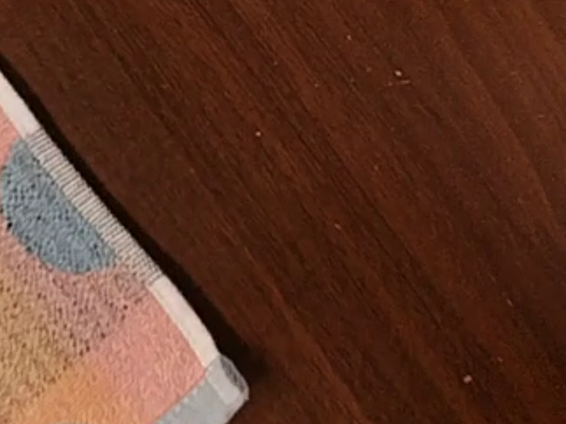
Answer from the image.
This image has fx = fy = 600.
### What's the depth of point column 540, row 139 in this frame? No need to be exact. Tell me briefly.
Looks like 188 mm.

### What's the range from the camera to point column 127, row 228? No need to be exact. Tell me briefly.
171 mm, roughly.

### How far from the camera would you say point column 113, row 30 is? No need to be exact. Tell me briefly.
Its depth is about 171 mm.

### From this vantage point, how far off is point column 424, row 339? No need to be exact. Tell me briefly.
181 mm or so.

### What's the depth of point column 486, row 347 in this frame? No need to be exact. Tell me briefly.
184 mm, roughly.

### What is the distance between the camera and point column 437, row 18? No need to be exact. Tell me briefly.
185 mm.

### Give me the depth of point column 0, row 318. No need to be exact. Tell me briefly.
Around 164 mm.

